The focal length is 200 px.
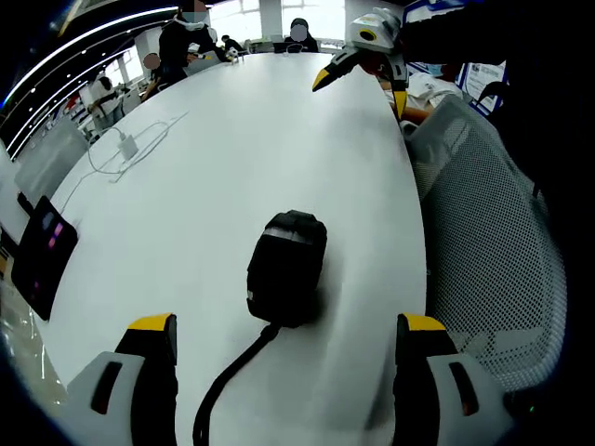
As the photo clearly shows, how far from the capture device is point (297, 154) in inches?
12.18

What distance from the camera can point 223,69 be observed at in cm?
86.6

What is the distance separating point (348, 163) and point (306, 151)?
0.238 ft

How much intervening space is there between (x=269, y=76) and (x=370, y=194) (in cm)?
71.7

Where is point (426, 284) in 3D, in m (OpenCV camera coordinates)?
(0.158, 0.070, 0.186)

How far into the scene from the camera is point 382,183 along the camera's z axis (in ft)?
0.890

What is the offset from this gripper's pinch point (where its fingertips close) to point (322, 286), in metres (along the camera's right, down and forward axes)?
(0.026, 0.003, 0.075)

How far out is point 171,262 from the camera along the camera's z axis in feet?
0.674

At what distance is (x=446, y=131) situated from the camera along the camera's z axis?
0.238m

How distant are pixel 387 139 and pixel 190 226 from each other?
39.0cm

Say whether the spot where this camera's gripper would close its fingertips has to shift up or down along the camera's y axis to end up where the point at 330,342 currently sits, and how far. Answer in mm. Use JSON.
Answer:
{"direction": "down", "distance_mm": 51}

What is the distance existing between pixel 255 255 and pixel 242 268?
9.6cm

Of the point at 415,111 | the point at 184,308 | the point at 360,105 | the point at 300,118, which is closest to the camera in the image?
the point at 184,308

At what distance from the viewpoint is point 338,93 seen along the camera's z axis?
1.630 ft

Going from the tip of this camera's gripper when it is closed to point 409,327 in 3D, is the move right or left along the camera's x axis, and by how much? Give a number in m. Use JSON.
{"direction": "right", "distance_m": 0.060}

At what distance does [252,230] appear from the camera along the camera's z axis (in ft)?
0.753

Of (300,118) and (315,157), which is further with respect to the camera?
(300,118)

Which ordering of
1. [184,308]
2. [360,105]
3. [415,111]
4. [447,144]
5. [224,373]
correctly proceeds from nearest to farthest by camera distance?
[224,373] → [184,308] → [447,144] → [360,105] → [415,111]

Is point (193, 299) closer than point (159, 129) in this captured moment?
Yes

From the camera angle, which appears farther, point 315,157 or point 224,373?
point 315,157

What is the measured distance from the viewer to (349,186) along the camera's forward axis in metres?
0.267

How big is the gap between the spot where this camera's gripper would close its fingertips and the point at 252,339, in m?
0.079

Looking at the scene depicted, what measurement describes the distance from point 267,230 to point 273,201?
5.34 inches

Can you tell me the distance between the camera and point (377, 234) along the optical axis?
0.224 m

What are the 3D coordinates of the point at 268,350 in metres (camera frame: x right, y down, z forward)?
(-0.023, 0.116, 0.155)

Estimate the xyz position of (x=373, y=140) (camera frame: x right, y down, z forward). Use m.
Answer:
(0.158, -0.166, 0.338)
